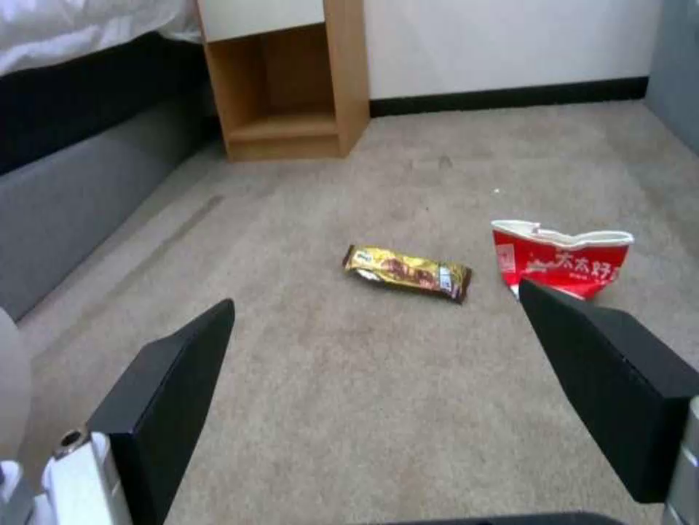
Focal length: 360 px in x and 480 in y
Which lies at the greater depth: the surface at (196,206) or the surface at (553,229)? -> The surface at (196,206), I'd say.
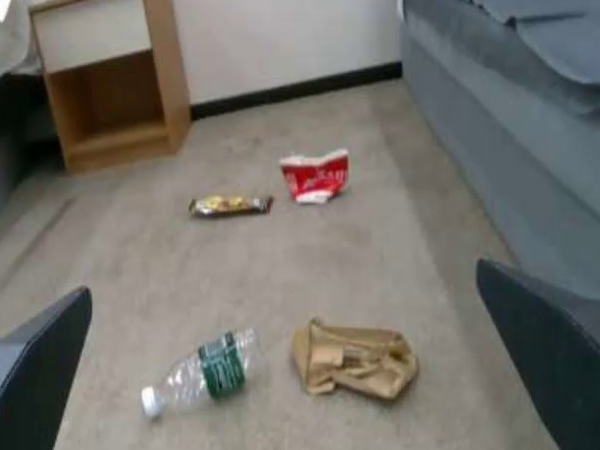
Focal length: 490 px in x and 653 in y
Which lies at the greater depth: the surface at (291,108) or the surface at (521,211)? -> The surface at (291,108), I'd say.
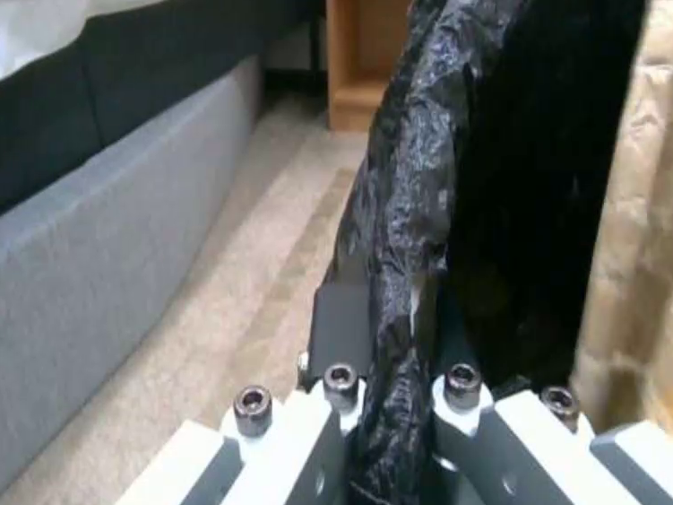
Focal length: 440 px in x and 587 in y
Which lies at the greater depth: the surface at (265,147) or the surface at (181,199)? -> The surface at (265,147), I'd say.
